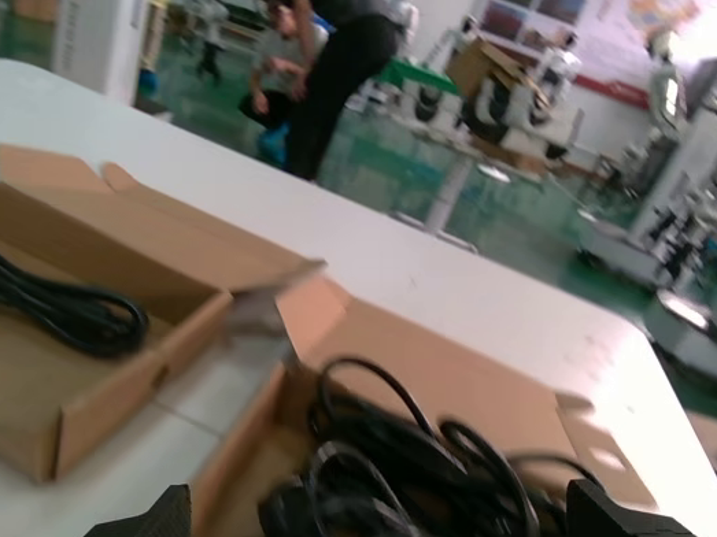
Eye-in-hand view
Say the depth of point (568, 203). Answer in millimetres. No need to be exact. about 4459mm
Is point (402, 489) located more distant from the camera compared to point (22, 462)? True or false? true
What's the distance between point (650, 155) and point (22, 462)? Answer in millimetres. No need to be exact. about 3600mm
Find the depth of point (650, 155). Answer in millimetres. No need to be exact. about 3214mm
